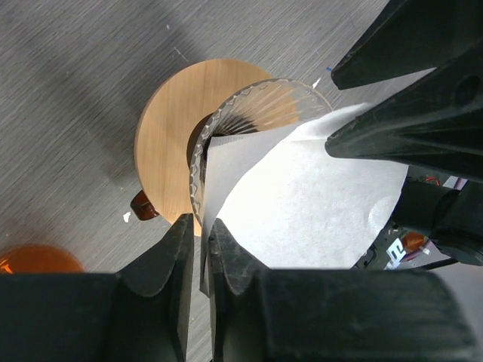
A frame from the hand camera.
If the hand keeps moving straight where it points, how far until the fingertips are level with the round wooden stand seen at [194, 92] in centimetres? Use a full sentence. Measured along the approach axis, the fingertips are short of the round wooden stand seen at [194, 92] by 9.1cm.
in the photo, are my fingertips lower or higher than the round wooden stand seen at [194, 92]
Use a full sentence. The fingertips are lower in the photo.
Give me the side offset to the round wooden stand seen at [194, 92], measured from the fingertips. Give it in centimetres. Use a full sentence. Relative to the jaws, the side-to-side position of the round wooden stand seen at [194, 92] is 0.4cm left.
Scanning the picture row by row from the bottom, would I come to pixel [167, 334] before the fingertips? Yes.
